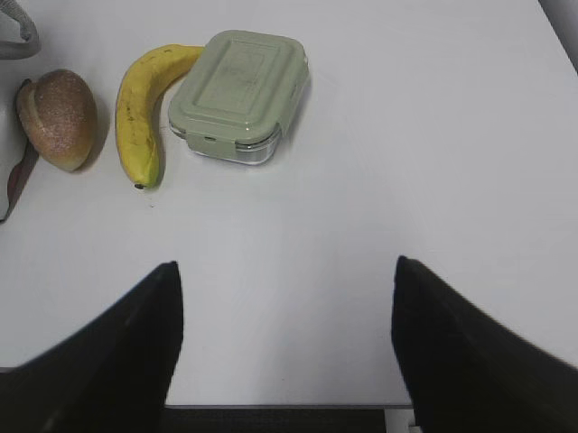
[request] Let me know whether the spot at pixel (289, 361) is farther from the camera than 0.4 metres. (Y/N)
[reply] N.
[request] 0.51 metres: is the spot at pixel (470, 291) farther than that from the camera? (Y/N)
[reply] N.
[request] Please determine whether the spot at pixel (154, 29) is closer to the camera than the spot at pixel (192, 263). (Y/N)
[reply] N.
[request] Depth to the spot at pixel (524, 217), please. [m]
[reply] 0.379
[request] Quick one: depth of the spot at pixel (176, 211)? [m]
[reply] 0.403
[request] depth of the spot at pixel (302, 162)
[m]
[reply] 0.425
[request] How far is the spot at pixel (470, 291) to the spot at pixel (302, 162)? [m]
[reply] 0.185
